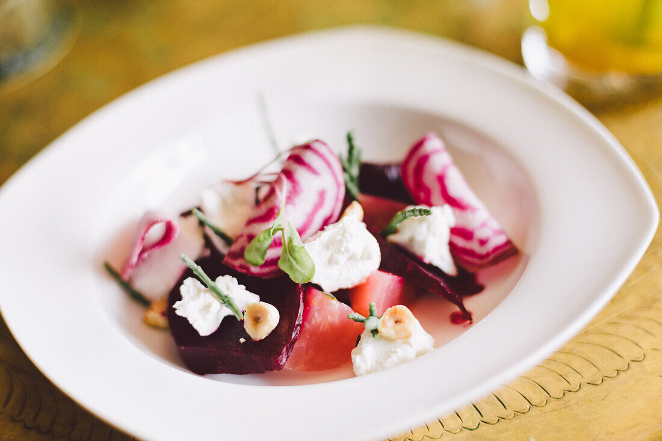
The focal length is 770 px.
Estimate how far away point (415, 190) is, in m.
0.327
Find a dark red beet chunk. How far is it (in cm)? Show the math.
Location: (232, 329)
Edge pixels: (177, 344), (303, 311)
Size in the image = √((303 - 177)² + (344 - 311)²) = 130 px
Actual size ≈ 4.8 cm
Distance from the camera = focal length · actual size / size in the image = 770 · 4.8 / 130 = 28.4 cm
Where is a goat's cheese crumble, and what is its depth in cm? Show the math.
Location: (210, 303)
Edge pixels: (174, 311), (256, 294)
Size in the image = √((256 - 174)² + (311 - 294)²) = 84 px
Actual size ≈ 3.1 cm
Distance from the camera = focal length · actual size / size in the image = 770 · 3.1 / 84 = 28.4 cm
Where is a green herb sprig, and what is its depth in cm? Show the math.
Location: (289, 252)
Edge pixels: (259, 233), (313, 275)
Size in the image = √((313 - 259)² + (275 - 233)²) = 68 px
Actual size ≈ 2.4 cm
Distance from the camera = focal length · actual size / size in the image = 770 · 2.4 / 68 = 27.2 cm
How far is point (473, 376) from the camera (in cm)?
25.0
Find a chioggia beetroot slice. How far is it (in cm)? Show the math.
Location: (464, 203)
Edge pixels: (414, 144), (496, 262)
Size in the image = √((496 - 414)² + (262 - 144)²) = 144 px
Actual size ≈ 5.9 cm
Distance from the camera = focal length · actual size / size in the image = 770 · 5.9 / 144 = 31.5 cm
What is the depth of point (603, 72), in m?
0.411
